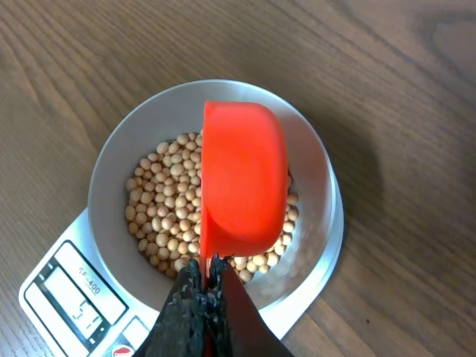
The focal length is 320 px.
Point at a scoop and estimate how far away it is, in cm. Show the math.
Position in the image: (245, 167)
Opposite edges: (242, 255), (246, 102)
Span in pixels = sqrt((246 - 242)^2 + (255 - 102)^2) = 153 px
Real span ≈ 5.5 cm
Depth = focal length * real span / span in pixels = 320 * 5.5 / 153 = 11.5 cm
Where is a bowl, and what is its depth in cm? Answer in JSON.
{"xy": [168, 115], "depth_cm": 18.3}
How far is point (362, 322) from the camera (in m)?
0.20
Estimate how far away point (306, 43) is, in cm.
25.9
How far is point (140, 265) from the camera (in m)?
0.17
